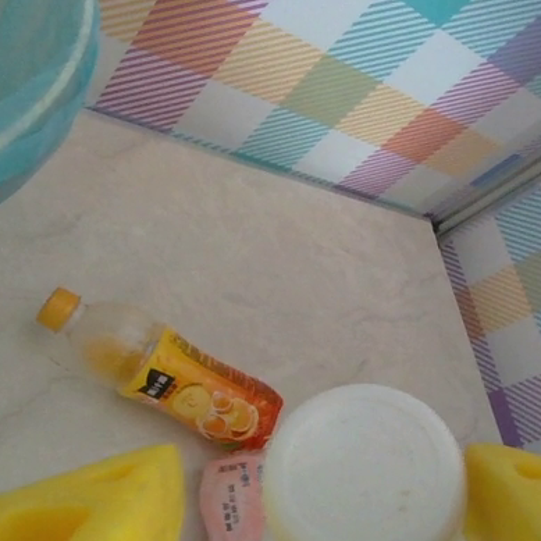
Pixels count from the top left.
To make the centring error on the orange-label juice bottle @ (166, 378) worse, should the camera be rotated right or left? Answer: right
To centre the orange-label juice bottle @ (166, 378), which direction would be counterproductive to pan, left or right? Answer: right
